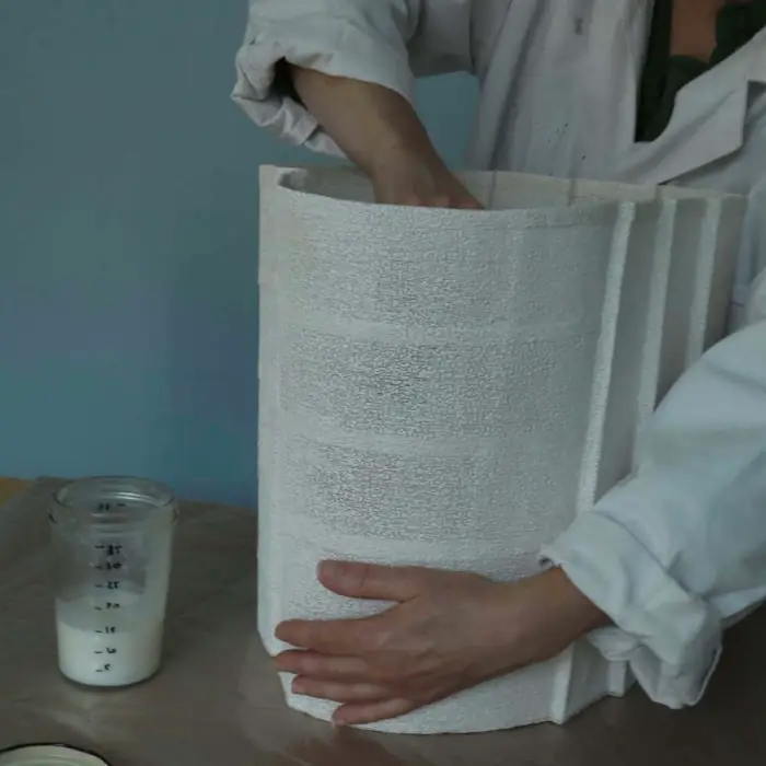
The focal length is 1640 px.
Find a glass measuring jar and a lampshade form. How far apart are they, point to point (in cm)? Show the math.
Glass measuring jar: at (111, 578), depth: about 105.1 cm
Lampshade form: at (468, 386), depth: about 96.7 cm
Difference in the image plane: about 25.6 cm
Depth difference = 105.1 - 96.7 = 8.4 cm
Straight-line distance = sqrt(difference in the image plane^2 + depth difference^2) = sqrt(25.6^2 + 8.4^2) = 26.9 cm
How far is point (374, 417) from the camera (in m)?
0.975
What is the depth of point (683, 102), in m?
1.157
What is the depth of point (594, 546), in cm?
96.4
